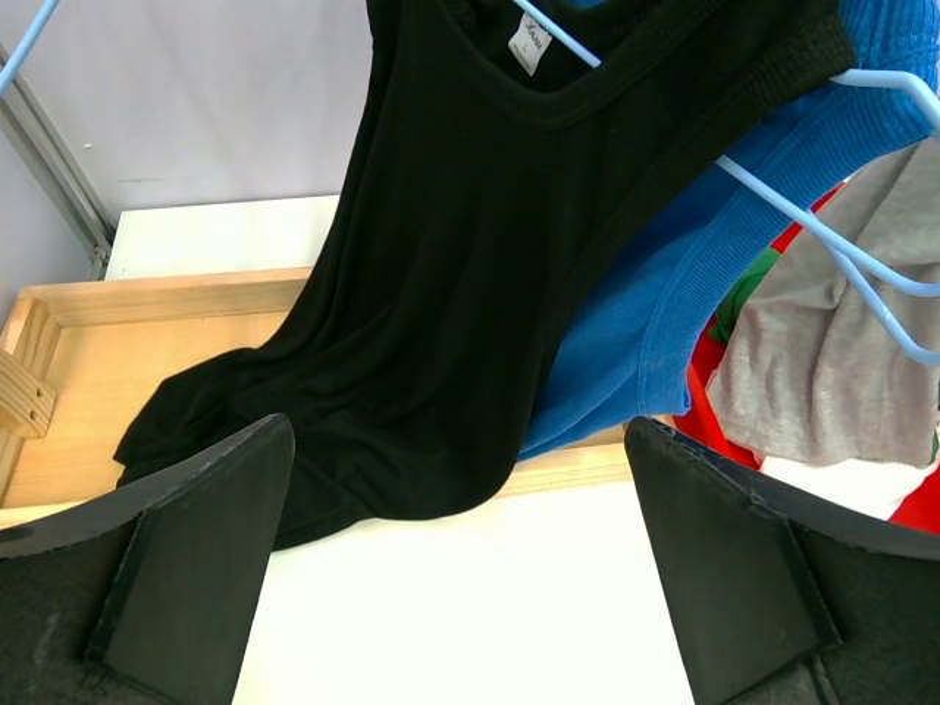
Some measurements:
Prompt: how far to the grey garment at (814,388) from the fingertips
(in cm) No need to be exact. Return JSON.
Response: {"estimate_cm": 40}

